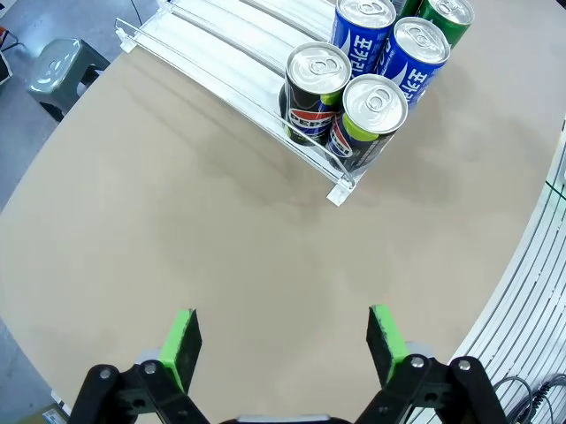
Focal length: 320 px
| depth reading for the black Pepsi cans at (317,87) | 233 millimeters |
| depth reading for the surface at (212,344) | 324 millimeters |
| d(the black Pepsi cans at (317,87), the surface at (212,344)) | 278 millimeters |
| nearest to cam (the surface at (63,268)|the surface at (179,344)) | The surface at (179,344) |
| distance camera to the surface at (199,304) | 330 millimeters |
